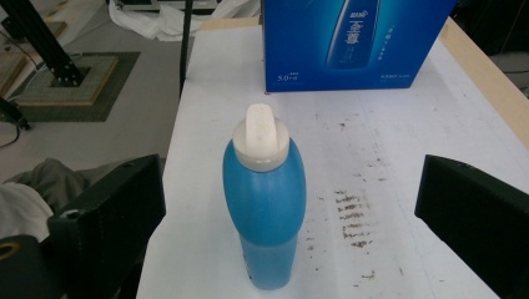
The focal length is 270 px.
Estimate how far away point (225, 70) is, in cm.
50.2
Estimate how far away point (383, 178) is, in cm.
35.1
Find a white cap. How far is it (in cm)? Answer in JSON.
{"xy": [261, 137], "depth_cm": 14.6}
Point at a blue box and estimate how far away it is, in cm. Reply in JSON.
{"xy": [344, 44], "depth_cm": 38.8}
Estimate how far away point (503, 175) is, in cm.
35.0
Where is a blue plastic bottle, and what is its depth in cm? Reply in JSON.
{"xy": [263, 172], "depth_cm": 15.7}
